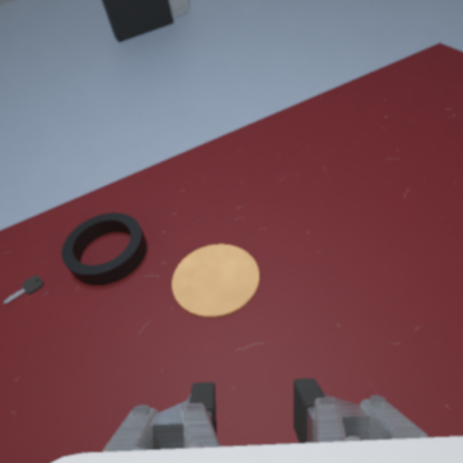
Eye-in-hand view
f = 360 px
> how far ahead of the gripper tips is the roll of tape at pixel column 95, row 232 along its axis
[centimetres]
38.3 centimetres
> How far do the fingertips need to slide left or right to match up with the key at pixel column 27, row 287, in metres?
0.257 metres to the left
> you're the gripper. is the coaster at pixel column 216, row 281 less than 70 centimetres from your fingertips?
Yes
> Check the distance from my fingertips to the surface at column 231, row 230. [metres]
0.365 metres
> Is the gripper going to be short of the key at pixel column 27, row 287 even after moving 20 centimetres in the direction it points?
Yes
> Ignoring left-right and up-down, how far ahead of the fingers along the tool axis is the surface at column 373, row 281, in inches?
10.7 inches
